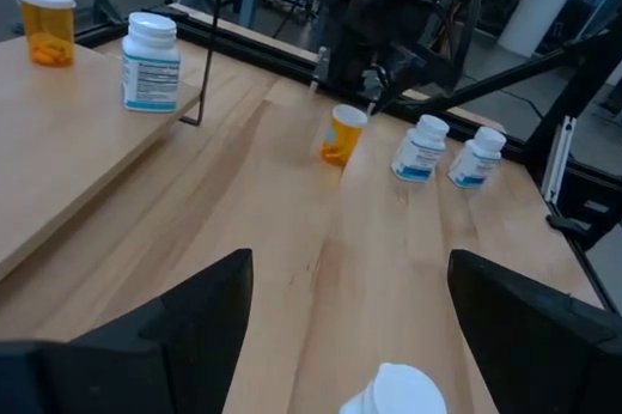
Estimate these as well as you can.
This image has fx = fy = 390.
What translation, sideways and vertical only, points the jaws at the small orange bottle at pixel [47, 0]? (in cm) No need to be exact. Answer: 26 to the left, 11 up
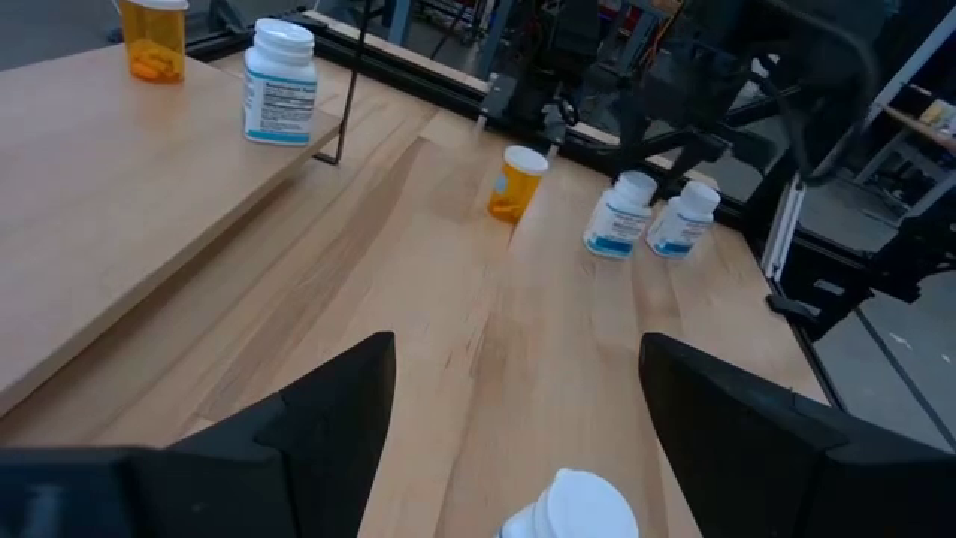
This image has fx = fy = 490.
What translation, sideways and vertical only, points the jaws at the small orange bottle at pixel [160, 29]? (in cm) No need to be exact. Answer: 26 to the left, 11 up
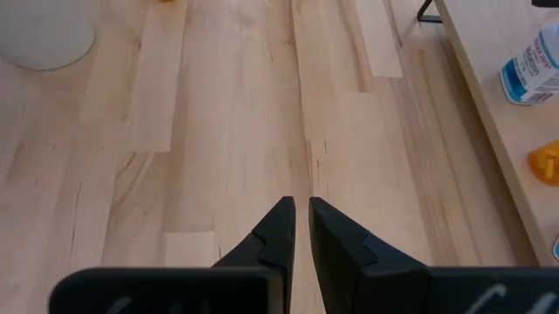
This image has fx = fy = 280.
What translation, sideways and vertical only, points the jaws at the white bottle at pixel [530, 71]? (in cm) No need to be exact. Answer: 24 to the right, 4 up
